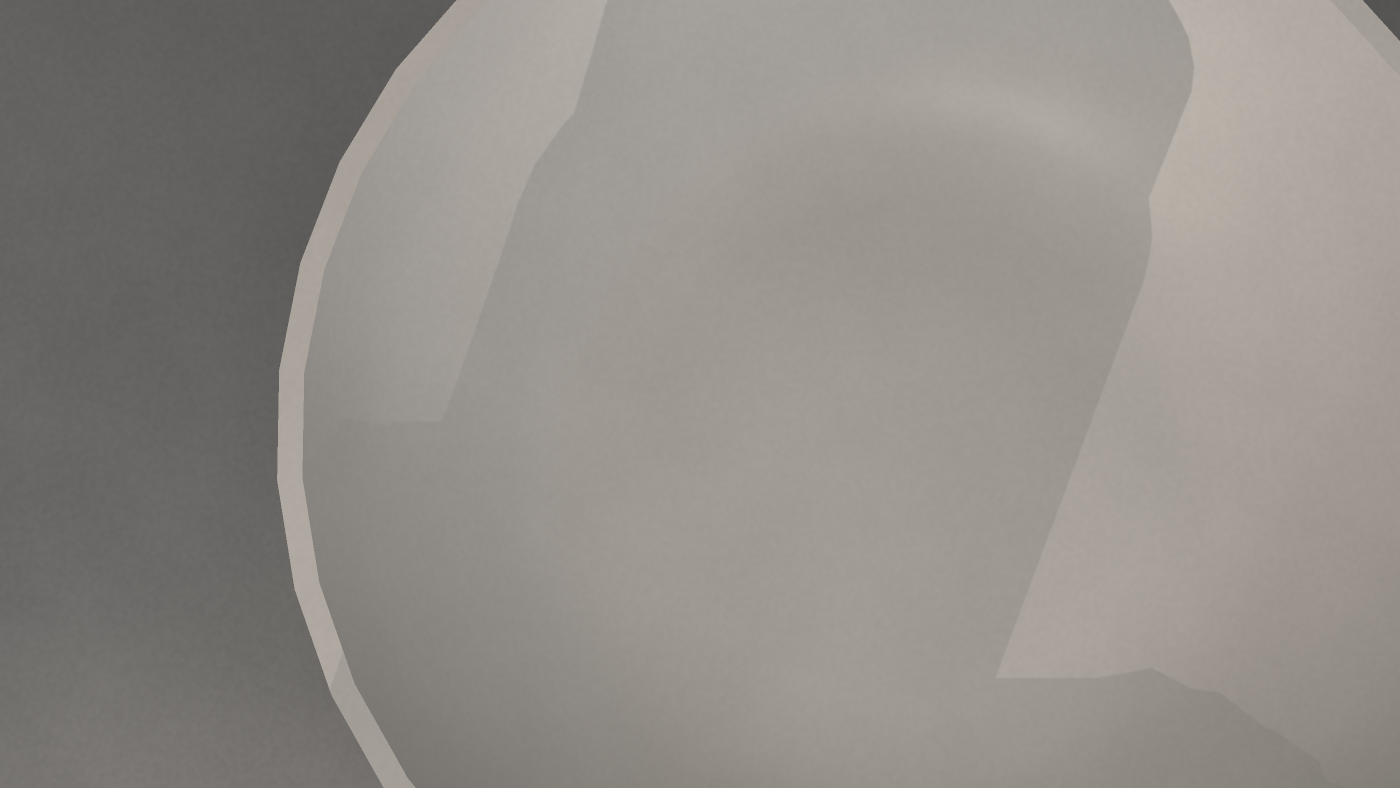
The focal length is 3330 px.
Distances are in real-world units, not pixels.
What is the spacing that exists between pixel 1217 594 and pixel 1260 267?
4.2 cm

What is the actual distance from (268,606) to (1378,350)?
14.2 centimetres

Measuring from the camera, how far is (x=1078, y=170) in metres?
0.425

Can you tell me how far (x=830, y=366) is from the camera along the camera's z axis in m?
0.422

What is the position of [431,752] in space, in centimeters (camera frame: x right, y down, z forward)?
(-3.2, 4.2, 39.4)

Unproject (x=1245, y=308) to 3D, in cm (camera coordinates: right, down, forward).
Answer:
(6.9, -1.1, 42.0)

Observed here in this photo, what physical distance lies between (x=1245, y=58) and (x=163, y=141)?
0.139m

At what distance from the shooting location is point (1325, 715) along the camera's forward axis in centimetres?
40.3

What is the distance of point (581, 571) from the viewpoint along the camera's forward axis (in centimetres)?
41.7

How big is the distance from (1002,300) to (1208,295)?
26mm

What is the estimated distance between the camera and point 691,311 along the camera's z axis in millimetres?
423

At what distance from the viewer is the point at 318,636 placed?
391 mm

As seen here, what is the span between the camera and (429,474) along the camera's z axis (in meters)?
0.409

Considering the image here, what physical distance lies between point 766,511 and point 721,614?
0.047 ft

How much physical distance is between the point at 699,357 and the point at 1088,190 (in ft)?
0.178

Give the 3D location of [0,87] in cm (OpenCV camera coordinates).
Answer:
(-9.1, -4.0, 43.2)

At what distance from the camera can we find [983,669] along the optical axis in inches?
16.35

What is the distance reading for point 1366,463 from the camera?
41.1 cm
